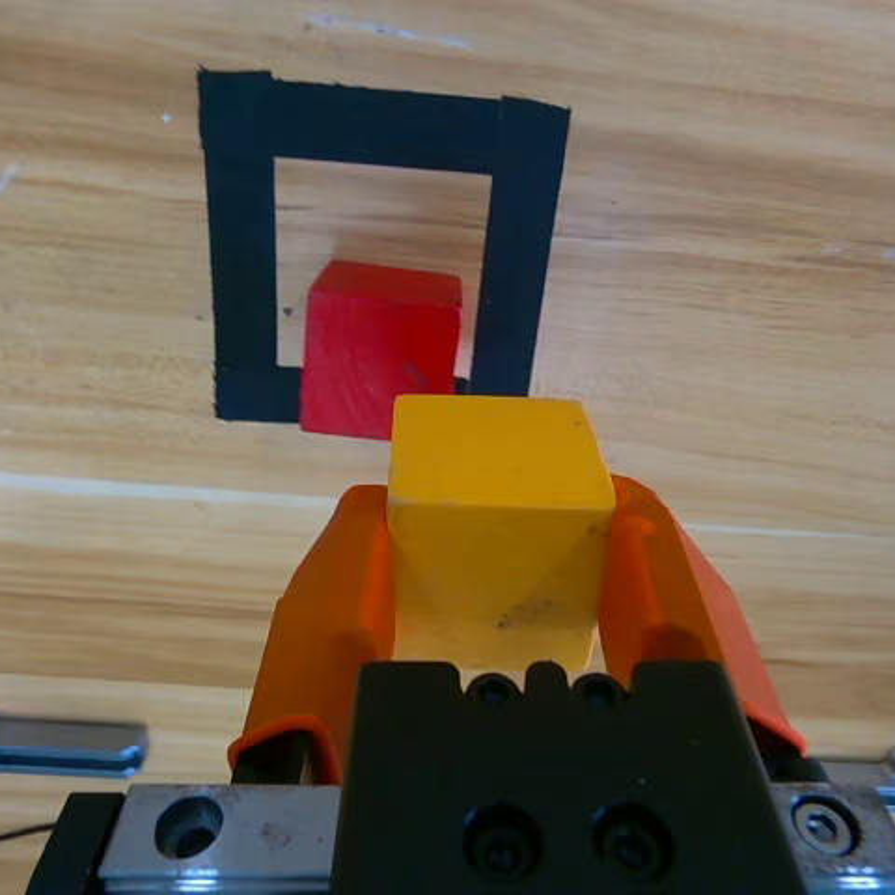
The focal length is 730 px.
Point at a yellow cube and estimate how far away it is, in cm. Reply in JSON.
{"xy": [489, 506], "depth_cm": 12.1}
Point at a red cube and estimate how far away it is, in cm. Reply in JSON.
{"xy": [379, 349], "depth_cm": 19.0}
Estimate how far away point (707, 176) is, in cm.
21.1
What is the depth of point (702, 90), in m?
0.20
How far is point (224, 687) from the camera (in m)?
0.29
